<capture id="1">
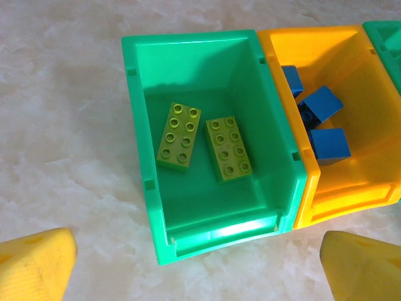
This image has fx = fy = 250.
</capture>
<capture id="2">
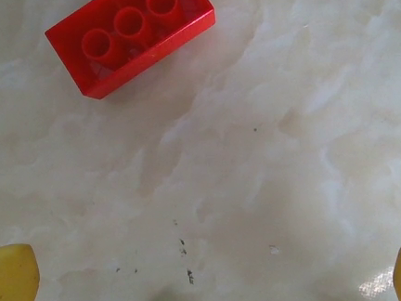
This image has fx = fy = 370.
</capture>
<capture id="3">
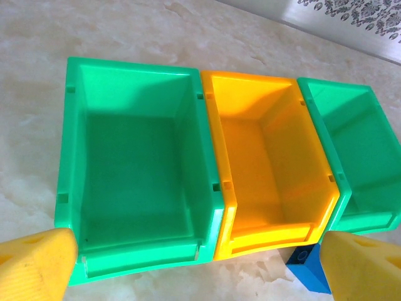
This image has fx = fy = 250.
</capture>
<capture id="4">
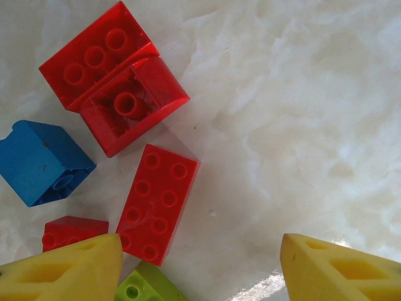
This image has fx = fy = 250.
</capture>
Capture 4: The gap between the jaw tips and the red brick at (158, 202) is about 2.0 in.
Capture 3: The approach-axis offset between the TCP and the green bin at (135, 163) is 6.6 in.
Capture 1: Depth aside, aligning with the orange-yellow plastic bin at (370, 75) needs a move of 6.7 in right and 1.4 in up.
